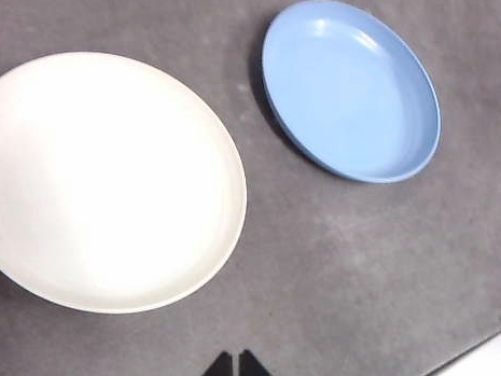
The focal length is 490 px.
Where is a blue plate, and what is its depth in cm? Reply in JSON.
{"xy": [350, 89], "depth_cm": 50.0}
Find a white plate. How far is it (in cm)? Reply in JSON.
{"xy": [97, 182], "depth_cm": 36.9}
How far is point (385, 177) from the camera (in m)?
0.462
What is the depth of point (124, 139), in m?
0.388
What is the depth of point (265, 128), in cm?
44.9
